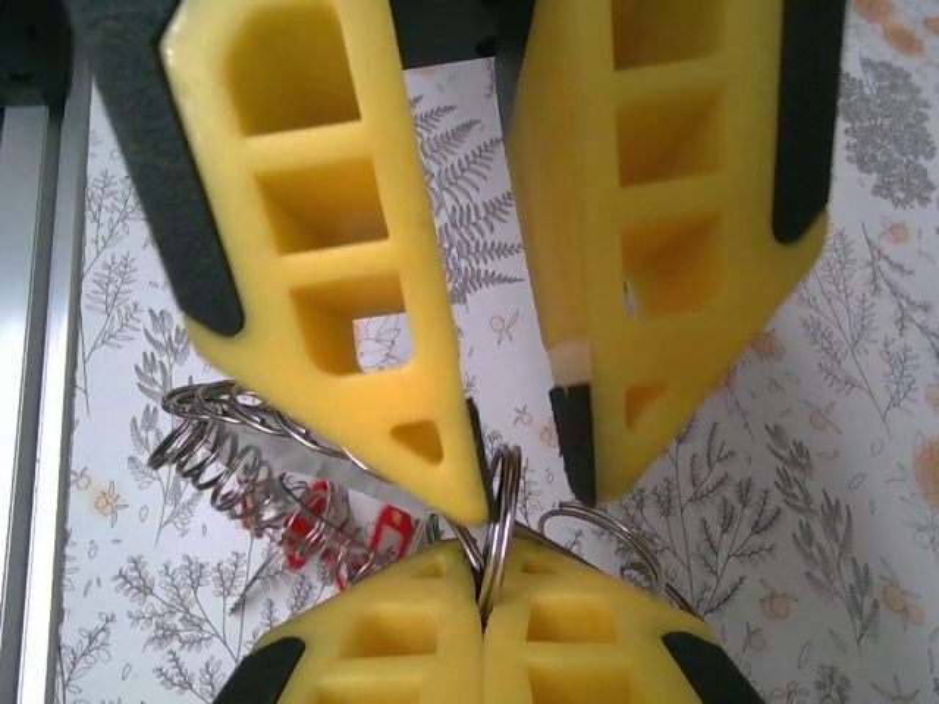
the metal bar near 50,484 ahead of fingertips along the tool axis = 13.2 cm.
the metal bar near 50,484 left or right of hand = Left.
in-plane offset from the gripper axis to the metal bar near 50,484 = 18.5 cm left / 8.6 cm down.
